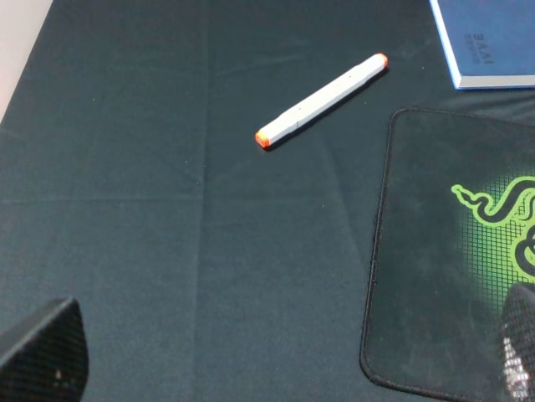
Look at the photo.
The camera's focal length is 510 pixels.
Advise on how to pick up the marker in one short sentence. Grip it gently across the middle of its barrel so that it doesn't roll away.
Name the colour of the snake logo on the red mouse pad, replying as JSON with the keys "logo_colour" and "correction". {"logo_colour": "green", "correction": "The mouse pad is black, not red."}
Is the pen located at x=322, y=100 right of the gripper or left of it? The pen located at x=322, y=100? right.
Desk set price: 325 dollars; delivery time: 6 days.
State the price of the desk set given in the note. 325 dollars
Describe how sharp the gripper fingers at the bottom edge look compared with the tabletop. Blurrier than the tabletop
